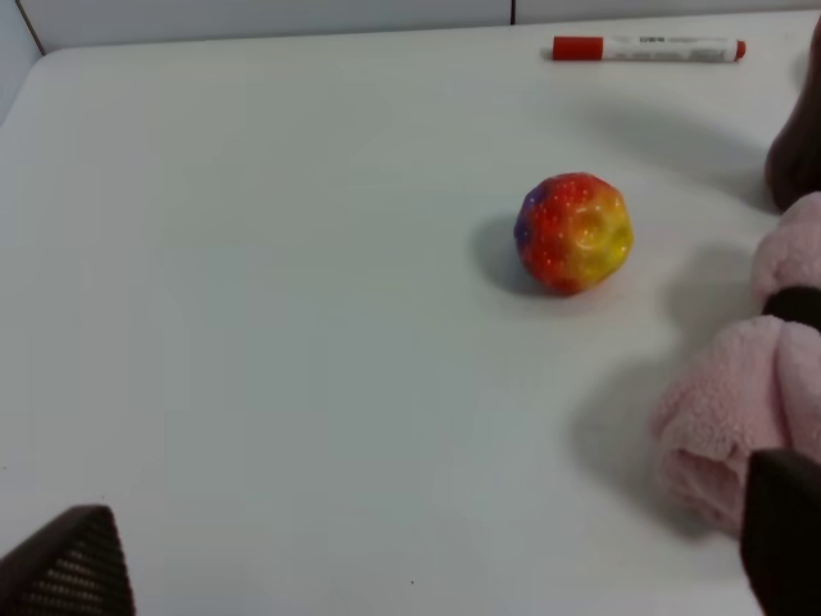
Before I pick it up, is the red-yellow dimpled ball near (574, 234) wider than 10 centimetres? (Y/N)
N
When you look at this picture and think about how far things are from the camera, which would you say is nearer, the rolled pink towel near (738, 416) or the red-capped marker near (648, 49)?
The rolled pink towel
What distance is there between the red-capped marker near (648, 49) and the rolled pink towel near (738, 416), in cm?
Approximately 36.7 centimetres
